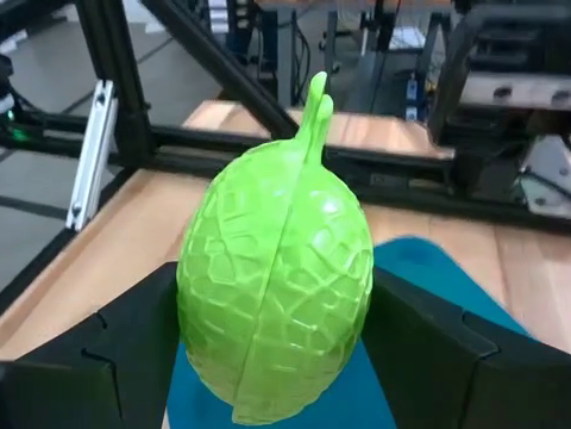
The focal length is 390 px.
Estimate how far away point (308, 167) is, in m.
0.086
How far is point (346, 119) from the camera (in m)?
0.514
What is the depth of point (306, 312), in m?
0.080
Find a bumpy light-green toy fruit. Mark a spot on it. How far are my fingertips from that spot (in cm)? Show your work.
Where the fingertips would meet: pixel (277, 278), depth ≈ 10.9 cm
Bumpy light-green toy fruit: pixel (275, 269), depth ≈ 7.8 cm
Ahead = object depth - fingertip depth = 7.8 - 10.9 = -3.1 cm
Right of the fingertips ≈ -0.3 cm
Down from the fingertips ≈ -0.7 cm
Straight-line distance = √(ahead² + right² + down²) = √((-3.1)² + (-0.3)² + (-0.7)²) = 3.2 cm
